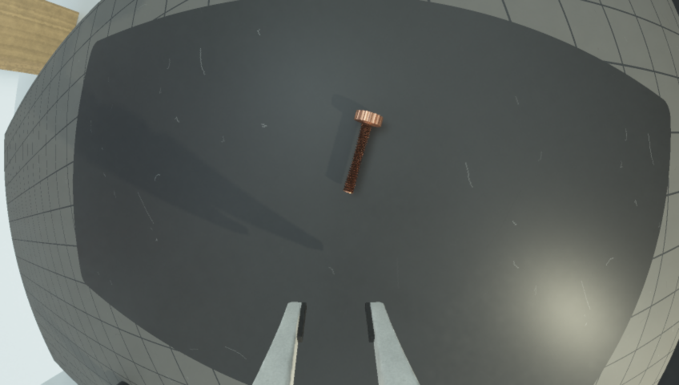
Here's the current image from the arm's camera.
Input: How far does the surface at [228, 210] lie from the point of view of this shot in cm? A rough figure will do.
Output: 16 cm or so.
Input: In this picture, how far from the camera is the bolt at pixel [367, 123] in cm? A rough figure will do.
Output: Around 13 cm.
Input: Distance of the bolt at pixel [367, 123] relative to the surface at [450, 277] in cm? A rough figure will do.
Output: I get 10 cm.
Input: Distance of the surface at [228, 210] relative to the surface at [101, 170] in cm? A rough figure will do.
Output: That's roughly 17 cm.
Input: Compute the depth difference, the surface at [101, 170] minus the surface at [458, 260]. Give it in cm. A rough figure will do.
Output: About 5 cm further away.
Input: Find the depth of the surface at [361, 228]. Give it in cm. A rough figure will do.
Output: Looks like 15 cm.
